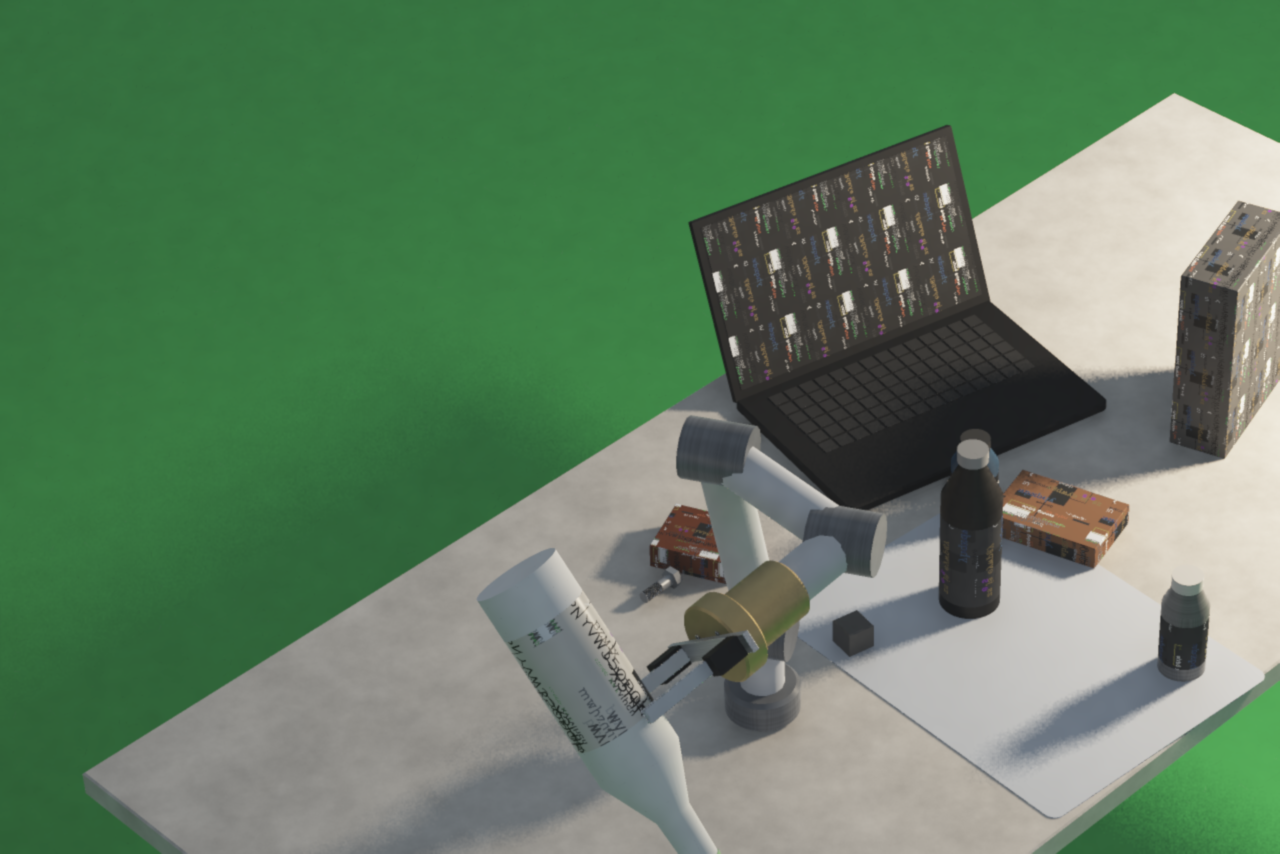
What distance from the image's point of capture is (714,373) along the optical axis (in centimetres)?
544.7

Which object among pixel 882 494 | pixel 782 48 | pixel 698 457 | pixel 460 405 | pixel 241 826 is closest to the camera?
pixel 698 457

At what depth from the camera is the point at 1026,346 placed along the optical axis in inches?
154.04

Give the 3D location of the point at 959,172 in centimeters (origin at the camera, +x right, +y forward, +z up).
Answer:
(34.1, 393.8, 27.2)

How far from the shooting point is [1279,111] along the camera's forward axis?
19.495ft

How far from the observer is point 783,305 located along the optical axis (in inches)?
152.09

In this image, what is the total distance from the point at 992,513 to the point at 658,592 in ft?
1.135

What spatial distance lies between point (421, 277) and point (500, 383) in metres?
0.304

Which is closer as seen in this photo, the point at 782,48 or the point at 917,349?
the point at 917,349

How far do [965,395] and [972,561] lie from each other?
0.347 meters

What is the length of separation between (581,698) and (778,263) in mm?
993

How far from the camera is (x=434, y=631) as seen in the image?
3603 millimetres

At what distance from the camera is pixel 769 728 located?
3.466m

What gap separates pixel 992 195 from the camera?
5784 mm

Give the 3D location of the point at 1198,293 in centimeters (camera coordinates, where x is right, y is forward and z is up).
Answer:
(55.5, 366.5, 13.3)

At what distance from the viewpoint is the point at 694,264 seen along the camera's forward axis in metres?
5.667

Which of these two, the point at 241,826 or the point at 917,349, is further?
the point at 917,349
